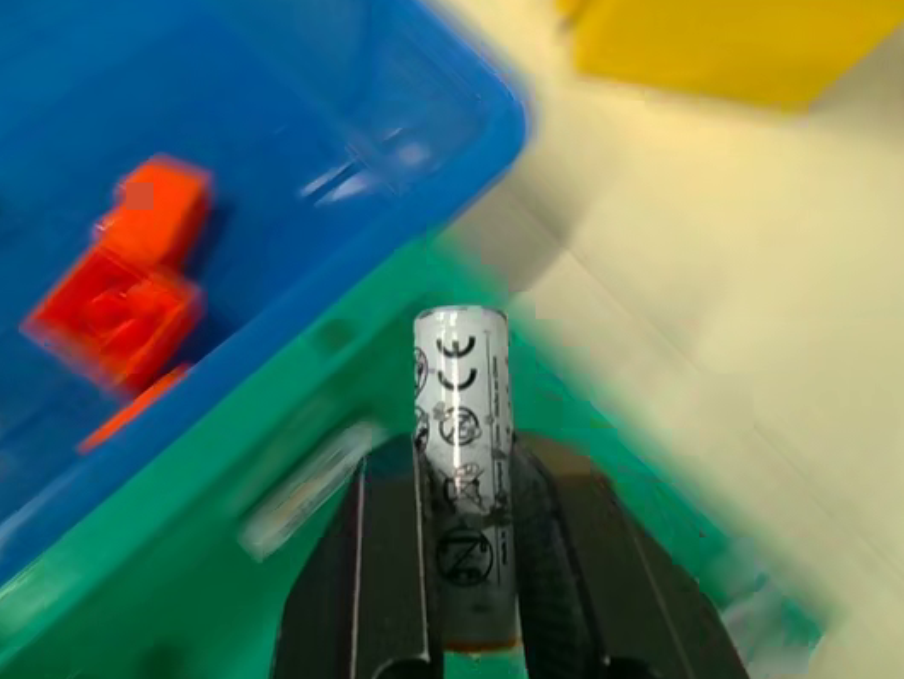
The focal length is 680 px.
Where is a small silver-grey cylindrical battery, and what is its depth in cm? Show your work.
Pixel: (464, 430)
Endpoints: (462, 306), (468, 650)
Span in the image = √((468 − 462)² + (650 − 306)²) = 344 px
Real span ≈ 4.7 cm
Distance = focal length × real span ÷ span in the image = 680 × 4.7 ÷ 344 = 9.3 cm
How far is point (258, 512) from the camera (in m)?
0.189
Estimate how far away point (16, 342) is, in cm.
19.5
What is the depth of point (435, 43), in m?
0.185
